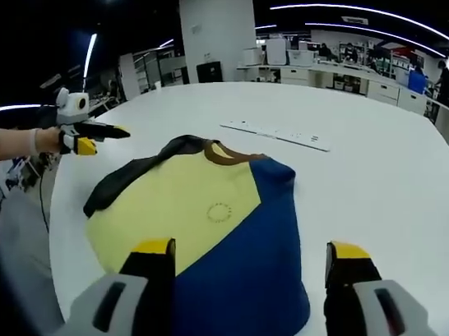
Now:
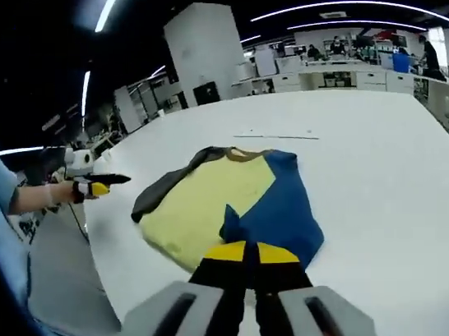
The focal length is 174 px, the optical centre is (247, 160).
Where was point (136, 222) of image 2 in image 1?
[88, 217]
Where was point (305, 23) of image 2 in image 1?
[324, 22]
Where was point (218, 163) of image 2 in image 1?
[191, 160]
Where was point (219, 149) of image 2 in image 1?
[199, 140]
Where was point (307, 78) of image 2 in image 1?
[316, 75]
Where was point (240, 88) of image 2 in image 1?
[246, 72]
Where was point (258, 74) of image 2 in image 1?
[267, 62]
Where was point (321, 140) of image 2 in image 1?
[327, 152]
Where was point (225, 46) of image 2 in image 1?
[238, 29]
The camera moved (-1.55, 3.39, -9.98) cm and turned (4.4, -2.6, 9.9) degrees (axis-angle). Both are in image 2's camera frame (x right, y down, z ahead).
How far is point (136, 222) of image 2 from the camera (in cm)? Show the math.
Match in image 1: (88, 217)
Lens distortion: too large to triangulate
Depth by eye ≈ 31.3 cm
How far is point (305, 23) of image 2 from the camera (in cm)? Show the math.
Match in image 1: (324, 22)
Lens distortion: too large to triangulate
Depth by eye ≈ 438.7 cm
